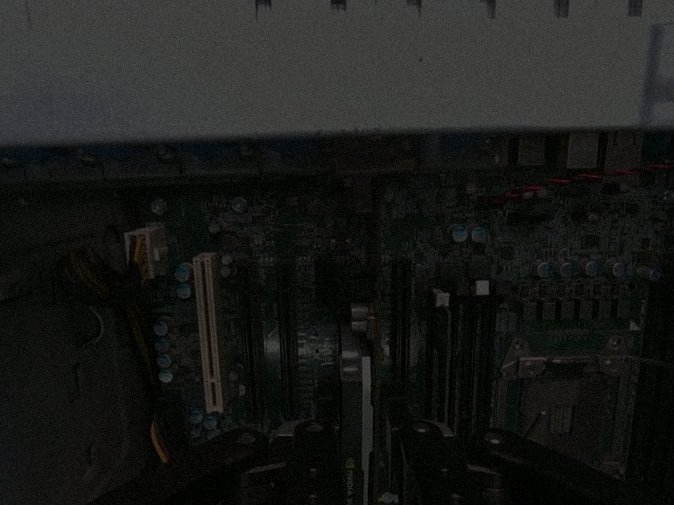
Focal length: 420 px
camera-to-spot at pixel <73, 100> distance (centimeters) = 6.3
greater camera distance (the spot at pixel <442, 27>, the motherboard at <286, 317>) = motherboard at <286, 317>
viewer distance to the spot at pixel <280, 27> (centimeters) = 6.2
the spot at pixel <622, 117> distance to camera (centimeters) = 6.6
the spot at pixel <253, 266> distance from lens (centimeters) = 21.9
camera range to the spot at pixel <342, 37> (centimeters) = 6.3
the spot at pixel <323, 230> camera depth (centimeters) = 21.8
